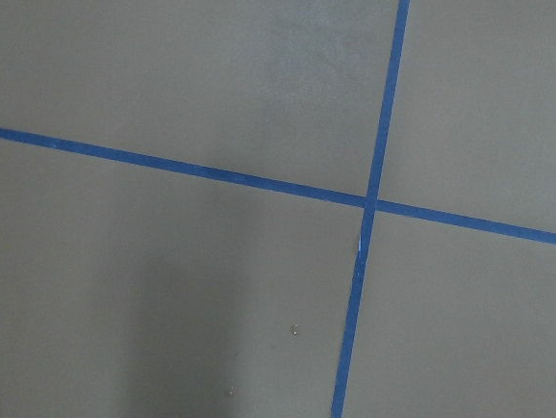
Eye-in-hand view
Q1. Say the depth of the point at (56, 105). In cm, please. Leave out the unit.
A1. 40.4

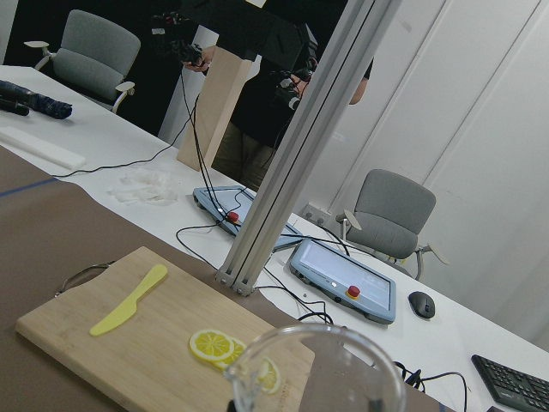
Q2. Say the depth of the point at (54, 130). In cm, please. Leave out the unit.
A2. 115.7

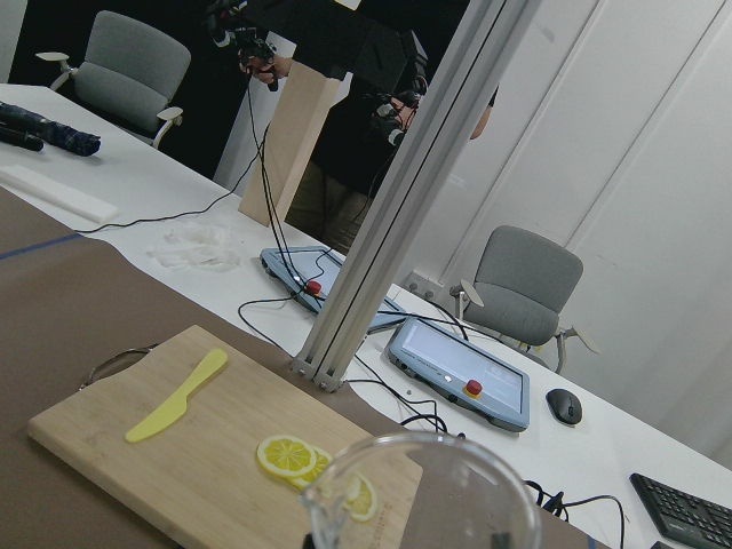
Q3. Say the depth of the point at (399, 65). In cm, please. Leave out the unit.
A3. 114.7

